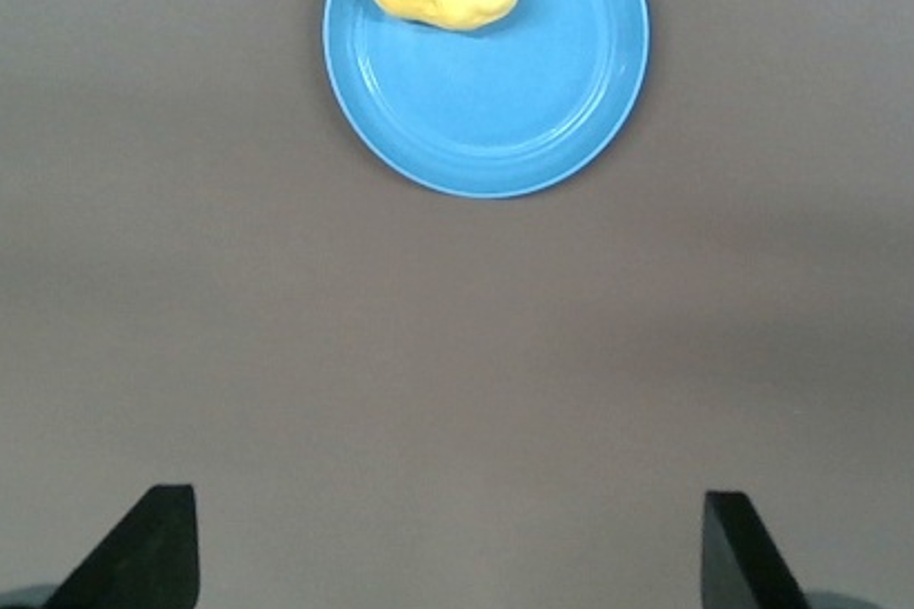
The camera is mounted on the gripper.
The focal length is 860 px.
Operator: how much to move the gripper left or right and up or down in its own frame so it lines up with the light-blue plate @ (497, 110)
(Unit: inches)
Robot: right 0.1 / up 2.7
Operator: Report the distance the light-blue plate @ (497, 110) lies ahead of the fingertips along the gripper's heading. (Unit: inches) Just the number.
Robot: 15.9
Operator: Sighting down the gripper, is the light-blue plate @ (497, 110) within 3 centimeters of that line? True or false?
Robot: False.
